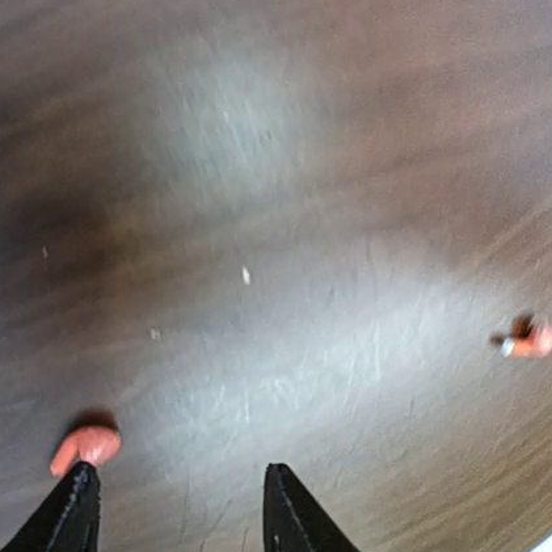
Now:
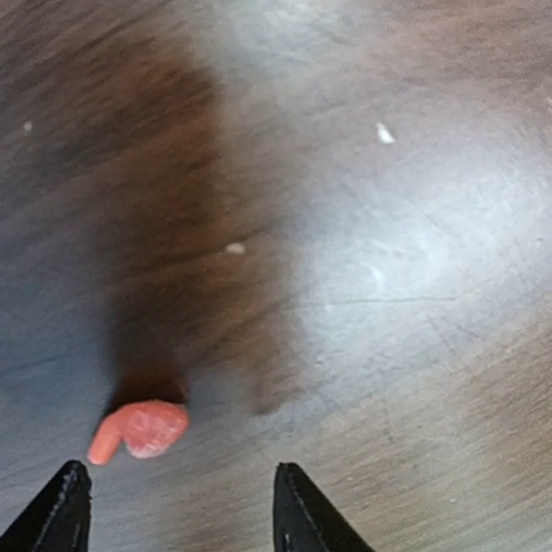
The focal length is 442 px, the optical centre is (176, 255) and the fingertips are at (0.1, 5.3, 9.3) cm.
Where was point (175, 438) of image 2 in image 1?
[112, 454]
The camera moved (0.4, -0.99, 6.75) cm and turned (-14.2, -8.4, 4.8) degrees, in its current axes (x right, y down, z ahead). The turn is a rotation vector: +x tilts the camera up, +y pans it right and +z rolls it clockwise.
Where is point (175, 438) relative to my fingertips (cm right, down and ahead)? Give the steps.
Same point in image 1: (112, 454)
Lens distortion: too large to triangulate
Depth ≈ 10.3 cm
Right of the camera ≈ 0.0 cm
Down from the camera ≈ 4.5 cm
From the fingertips = (right, down, depth) − fingertips = (0.0, 4.5, 10.3) − (0.1, 5.3, 9.3) = (-0.1, -0.8, 1.0) cm
Is that point where the fingertips would close? maybe
